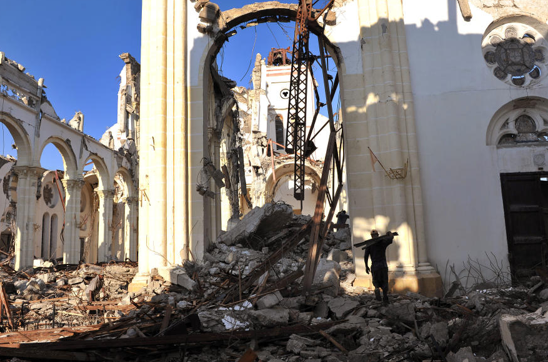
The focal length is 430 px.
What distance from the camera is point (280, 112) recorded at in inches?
1585

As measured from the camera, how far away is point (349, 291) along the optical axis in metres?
9.12

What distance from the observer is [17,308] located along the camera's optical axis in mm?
8791

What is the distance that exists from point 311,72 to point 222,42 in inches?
108

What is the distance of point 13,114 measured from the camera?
52.7ft

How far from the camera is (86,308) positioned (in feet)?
28.0

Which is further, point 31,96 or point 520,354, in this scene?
point 31,96

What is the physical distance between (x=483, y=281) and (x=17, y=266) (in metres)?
16.3

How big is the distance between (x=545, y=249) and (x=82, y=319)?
395 inches

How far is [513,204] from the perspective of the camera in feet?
32.9

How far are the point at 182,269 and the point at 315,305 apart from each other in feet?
12.2

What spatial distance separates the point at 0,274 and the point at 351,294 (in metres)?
10.4

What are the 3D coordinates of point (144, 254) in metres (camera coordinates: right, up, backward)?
(-3.02, -1.72, -10.00)

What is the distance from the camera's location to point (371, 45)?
34.6 ft

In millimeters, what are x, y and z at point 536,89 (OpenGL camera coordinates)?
(6324, 2197, -10303)

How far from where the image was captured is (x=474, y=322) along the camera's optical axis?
5.37m

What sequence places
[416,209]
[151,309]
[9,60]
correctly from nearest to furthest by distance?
1. [151,309]
2. [416,209]
3. [9,60]

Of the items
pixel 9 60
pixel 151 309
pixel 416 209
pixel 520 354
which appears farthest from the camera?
pixel 9 60

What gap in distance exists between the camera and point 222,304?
7.06 m

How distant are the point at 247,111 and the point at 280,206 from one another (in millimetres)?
30874

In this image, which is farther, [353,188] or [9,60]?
[9,60]

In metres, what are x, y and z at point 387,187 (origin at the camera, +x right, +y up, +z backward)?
(2.63, -0.15, -9.91)

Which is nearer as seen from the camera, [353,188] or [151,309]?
[151,309]
